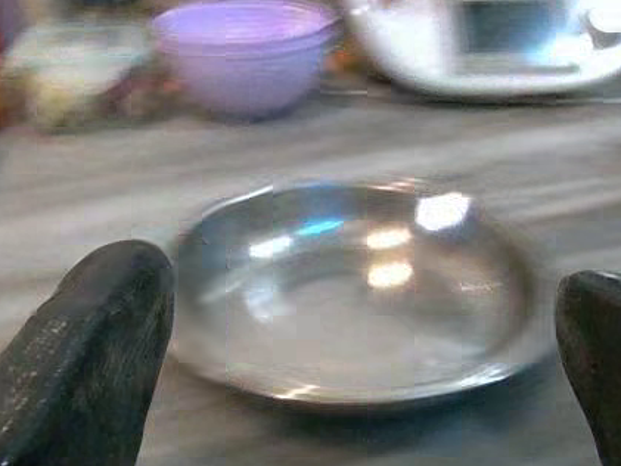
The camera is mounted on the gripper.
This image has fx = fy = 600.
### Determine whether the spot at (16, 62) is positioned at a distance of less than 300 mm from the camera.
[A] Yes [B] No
[B]

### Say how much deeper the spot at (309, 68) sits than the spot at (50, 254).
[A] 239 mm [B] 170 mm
[B]

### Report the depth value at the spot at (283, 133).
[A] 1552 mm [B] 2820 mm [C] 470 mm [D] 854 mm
[C]

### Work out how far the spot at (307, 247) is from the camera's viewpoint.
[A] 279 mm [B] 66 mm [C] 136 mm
[A]

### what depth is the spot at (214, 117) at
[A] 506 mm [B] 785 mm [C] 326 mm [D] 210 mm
[A]

